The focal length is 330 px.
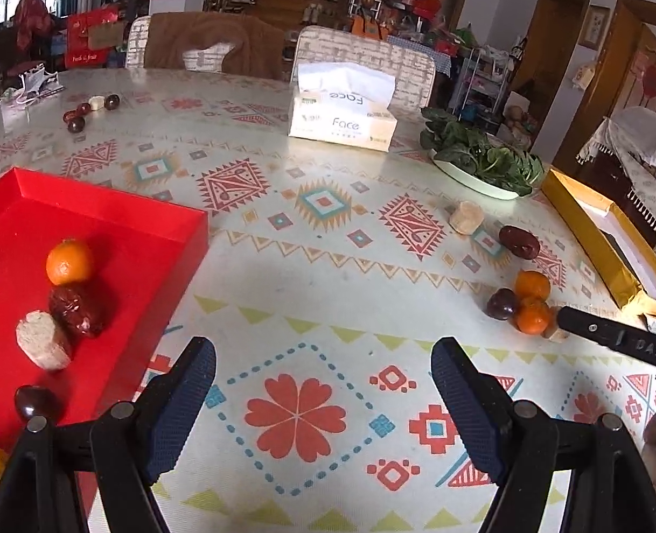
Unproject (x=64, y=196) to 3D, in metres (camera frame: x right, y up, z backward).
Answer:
(-0.229, 0.058, -0.217)

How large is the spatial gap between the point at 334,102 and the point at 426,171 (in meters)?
0.156

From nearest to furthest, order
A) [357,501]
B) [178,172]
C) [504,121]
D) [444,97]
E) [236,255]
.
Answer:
[357,501] < [236,255] < [178,172] < [504,121] < [444,97]

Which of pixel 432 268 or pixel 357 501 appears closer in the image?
pixel 357 501

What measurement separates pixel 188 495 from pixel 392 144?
19.12 inches

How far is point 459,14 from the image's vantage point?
336.7 centimetres

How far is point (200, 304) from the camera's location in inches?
8.05

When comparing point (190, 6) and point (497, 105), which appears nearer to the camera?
point (190, 6)

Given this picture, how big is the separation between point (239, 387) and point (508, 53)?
14.382 feet

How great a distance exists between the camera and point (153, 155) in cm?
31.8

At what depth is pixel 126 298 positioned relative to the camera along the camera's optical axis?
0.619 feet

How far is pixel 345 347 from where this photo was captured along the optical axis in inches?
8.16

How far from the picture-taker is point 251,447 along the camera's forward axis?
0.150 meters

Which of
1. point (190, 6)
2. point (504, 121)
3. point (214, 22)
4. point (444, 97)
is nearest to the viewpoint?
point (214, 22)

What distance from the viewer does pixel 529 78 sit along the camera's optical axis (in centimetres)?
285.4

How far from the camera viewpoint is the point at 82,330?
0.146m

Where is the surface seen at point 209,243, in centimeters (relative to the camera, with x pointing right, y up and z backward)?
(-9.2, 1.7, -24.5)

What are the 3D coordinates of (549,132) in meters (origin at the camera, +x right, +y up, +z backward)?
(2.121, 1.248, -2.457)

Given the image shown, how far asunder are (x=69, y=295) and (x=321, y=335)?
0.161 metres

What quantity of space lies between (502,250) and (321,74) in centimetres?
31.1

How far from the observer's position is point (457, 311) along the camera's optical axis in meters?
0.251

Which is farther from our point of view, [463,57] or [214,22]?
[463,57]

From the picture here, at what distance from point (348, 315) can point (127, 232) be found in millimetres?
183
